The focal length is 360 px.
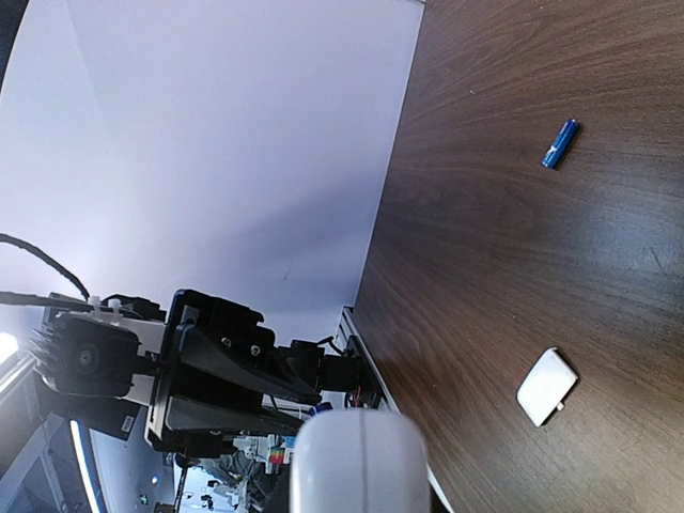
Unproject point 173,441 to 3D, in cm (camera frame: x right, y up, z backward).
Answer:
(-10.0, -10.8, -17.4)

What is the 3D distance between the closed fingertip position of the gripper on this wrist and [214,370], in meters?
0.102

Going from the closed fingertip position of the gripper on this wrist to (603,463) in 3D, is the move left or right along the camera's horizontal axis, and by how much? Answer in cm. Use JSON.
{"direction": "right", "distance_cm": 15.0}

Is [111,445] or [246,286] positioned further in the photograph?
[111,445]

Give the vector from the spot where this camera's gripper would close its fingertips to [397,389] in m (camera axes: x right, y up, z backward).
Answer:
(0.065, -0.125, -0.365)

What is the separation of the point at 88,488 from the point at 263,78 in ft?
15.976

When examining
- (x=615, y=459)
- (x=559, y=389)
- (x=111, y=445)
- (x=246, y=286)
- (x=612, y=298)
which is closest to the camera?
(x=615, y=459)

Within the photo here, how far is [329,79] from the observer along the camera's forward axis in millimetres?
663

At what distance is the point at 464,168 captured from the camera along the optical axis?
393 mm

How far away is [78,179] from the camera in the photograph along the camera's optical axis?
2.029 ft

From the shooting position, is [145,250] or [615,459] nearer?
[615,459]

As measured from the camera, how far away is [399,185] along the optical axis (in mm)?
599

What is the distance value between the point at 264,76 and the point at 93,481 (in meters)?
4.875

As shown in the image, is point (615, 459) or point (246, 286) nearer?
point (615, 459)

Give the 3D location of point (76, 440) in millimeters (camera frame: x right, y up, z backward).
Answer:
(-2982, -2053, -2844)

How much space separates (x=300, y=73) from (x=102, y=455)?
4881 millimetres

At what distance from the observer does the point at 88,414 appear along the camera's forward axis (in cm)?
71.2

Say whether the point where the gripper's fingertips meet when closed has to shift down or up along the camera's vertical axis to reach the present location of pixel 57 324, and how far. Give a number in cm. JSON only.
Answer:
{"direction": "up", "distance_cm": 2.4}

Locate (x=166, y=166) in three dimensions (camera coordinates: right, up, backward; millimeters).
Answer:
(-362, 176, -649)

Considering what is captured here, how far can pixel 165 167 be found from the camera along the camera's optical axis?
0.650 m

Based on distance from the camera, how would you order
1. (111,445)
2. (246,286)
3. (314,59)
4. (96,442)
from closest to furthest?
(314,59), (246,286), (96,442), (111,445)

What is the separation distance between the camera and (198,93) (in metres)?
0.628

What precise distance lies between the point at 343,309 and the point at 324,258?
120 millimetres

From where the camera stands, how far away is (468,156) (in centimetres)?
38.9

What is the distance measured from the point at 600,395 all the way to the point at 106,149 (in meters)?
0.848

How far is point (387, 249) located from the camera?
600mm

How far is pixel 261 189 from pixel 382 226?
0.805 feet
